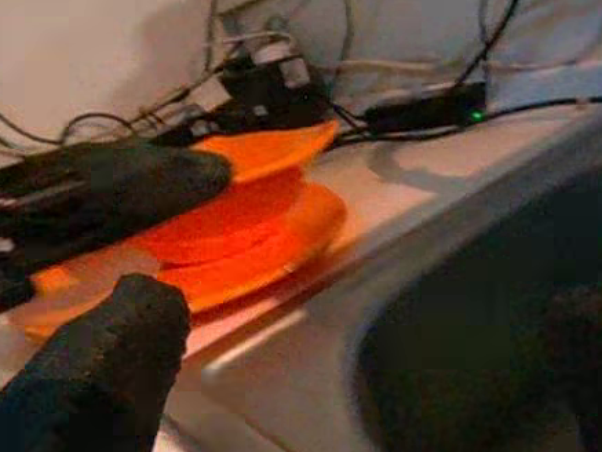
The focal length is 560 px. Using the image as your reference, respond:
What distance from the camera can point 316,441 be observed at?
7.15 inches

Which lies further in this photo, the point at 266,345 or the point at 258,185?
the point at 258,185

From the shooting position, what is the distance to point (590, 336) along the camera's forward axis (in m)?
0.083

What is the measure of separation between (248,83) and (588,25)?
1.408 ft

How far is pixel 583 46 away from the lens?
49.5cm

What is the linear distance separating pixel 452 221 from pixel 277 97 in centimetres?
46.1

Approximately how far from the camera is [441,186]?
1.352 ft

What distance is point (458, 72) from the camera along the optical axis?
59.7 centimetres

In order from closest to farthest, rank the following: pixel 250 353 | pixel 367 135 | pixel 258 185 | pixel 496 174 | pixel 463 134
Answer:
pixel 250 353, pixel 258 185, pixel 496 174, pixel 463 134, pixel 367 135

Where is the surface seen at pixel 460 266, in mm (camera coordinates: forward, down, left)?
(312, 24, -93)

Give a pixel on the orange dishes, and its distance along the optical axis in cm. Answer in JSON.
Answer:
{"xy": [251, 210], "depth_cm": 34.4}

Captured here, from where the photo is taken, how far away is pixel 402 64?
0.659 meters

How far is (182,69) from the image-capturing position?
3.003 ft

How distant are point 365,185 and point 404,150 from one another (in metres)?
0.090

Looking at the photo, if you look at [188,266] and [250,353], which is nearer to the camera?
[250,353]

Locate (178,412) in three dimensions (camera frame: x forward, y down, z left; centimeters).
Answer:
(22.1, 7.6, 4.9)

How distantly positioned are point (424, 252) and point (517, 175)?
0.124m

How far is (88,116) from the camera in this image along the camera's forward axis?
841 millimetres
